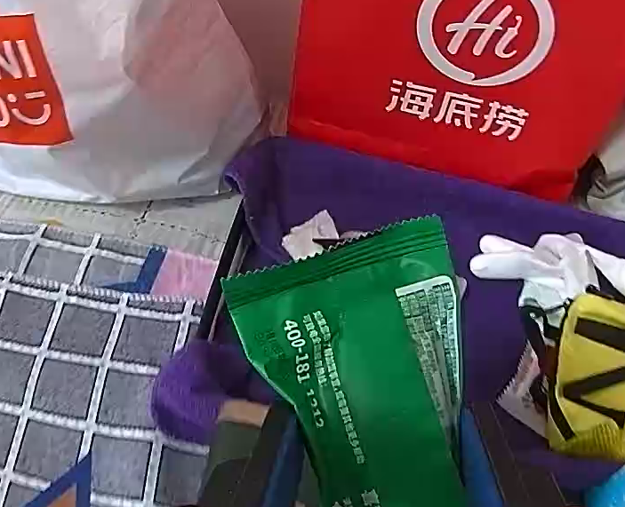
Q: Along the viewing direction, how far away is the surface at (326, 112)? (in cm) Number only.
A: 37.7
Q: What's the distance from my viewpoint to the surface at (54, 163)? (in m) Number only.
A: 0.315
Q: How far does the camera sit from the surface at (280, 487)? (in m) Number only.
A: 0.099
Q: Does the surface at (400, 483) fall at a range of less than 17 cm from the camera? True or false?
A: true
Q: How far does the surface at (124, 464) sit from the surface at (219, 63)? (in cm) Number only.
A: 24.3
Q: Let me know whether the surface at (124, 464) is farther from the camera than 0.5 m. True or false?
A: false
